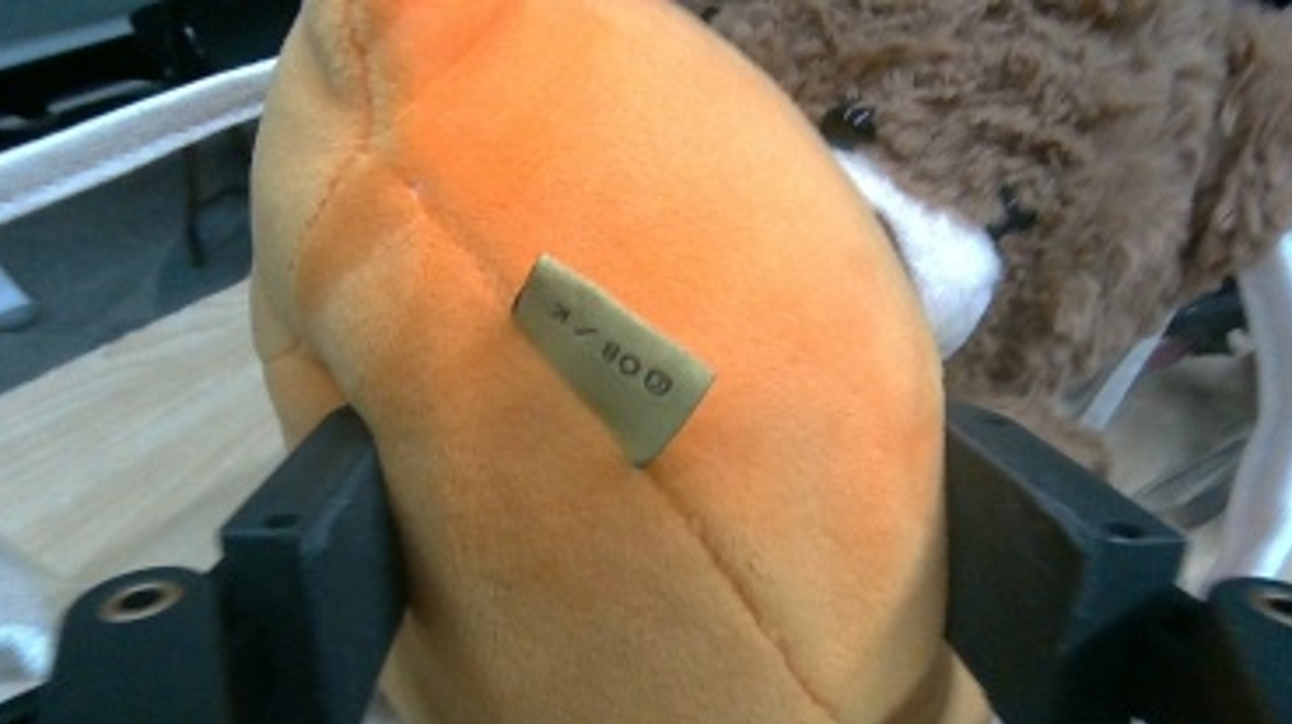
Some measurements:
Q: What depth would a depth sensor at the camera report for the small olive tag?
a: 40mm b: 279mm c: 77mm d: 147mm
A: c
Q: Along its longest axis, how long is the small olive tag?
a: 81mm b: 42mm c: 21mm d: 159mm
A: c
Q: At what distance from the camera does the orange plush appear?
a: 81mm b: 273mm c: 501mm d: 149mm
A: a
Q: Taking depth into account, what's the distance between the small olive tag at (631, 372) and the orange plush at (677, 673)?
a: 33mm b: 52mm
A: a
